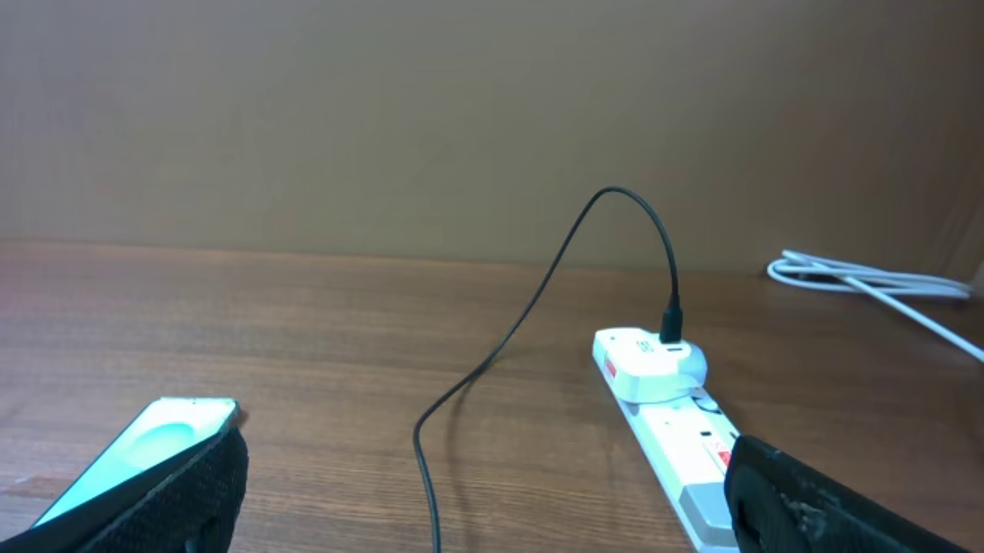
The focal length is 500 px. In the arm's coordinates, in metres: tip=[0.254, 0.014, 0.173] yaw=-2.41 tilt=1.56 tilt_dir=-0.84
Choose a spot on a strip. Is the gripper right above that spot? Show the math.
Strip: pixel (675, 423)
Where the gripper would land: below the image
Offset right in the image: about 0.133 m
Offset up in the image: about 0.193 m
Image right, in the arm's axes = (cos(yaw), sin(yaw)) = (cos(-2.41), sin(-2.41)) = (-0.744, -0.668)
Image up, in the arm's axes = (-sin(yaw), cos(yaw)) = (0.668, -0.744)
Move = offset right * image right + offset up * image up = 0.133 * (-0.744, -0.668) + 0.193 * (0.668, -0.744) = (0.030, -0.232) m
Goal = tip + move = (0.254, 0.014) + (0.030, -0.232) = (0.284, -0.218) m
Distance to move = sqrt(0.030^2 + (-0.232)^2) = 0.234 m
Lined up (within 0.02 m)? 0.234 >= 0.02, so no
